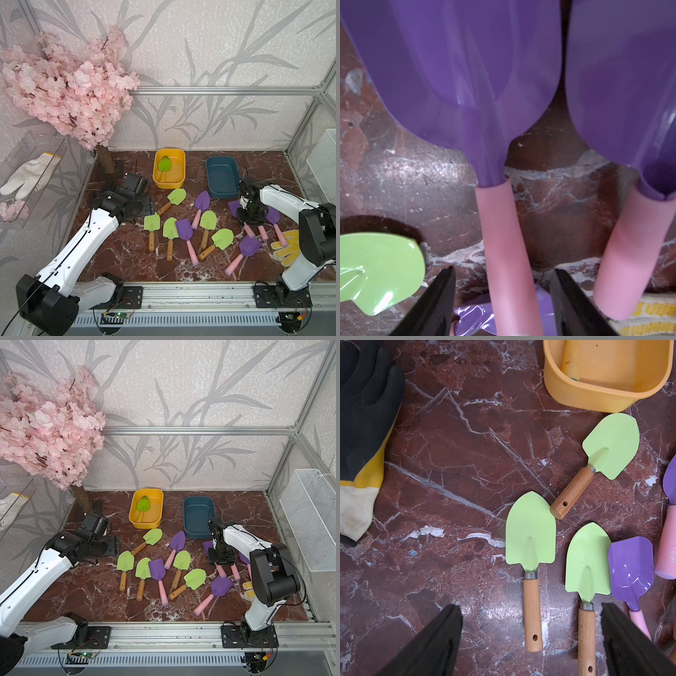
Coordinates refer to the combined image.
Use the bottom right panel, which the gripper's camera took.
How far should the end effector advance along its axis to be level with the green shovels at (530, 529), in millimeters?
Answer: 166 mm forward.
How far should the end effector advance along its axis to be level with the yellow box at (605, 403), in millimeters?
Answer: 223 mm forward.
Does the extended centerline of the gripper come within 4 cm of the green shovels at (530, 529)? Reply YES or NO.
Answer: NO
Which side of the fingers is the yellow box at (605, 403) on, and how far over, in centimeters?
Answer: My estimate is 10.2 cm right.
